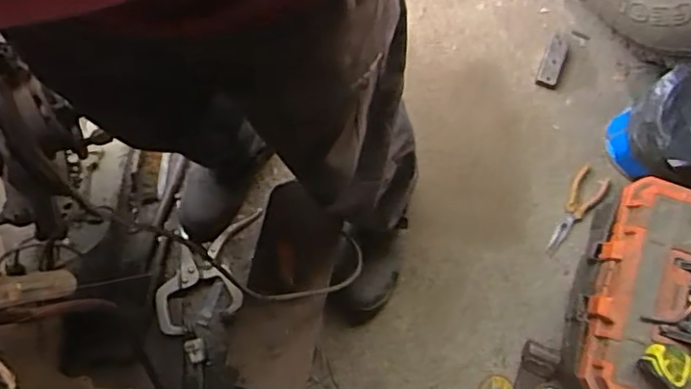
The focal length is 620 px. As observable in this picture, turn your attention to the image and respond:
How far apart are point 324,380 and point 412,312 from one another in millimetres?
213

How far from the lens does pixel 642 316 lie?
1049 millimetres

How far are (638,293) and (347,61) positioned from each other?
75.6 centimetres

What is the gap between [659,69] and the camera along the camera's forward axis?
3.970 ft

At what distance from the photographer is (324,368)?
1.192m

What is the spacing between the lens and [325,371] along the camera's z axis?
1.190 metres

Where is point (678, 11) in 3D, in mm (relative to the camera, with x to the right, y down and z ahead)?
(554, -305, 1054)

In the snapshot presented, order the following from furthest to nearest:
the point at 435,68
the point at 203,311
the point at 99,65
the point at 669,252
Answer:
the point at 435,68
the point at 203,311
the point at 669,252
the point at 99,65

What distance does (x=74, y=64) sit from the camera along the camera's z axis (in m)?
0.723

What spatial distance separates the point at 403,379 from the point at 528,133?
56.1 cm

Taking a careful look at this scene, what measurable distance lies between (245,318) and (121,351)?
301mm

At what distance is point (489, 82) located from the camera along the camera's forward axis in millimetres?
1316

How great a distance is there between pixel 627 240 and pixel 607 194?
159 mm

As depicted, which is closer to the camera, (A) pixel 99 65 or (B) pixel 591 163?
(A) pixel 99 65

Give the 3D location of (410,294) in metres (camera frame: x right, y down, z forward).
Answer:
(0.123, 0.189, 1.192)

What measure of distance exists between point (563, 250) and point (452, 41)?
1.599ft

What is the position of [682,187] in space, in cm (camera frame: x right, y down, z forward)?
(60.0, -1.3, 113.1)

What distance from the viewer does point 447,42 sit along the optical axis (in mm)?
1329

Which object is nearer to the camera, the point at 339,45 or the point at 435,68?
the point at 339,45

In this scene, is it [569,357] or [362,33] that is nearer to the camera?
[362,33]

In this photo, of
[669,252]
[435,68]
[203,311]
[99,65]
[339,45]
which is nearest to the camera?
[339,45]

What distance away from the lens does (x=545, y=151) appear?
1294 mm

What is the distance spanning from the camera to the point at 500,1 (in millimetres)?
1320
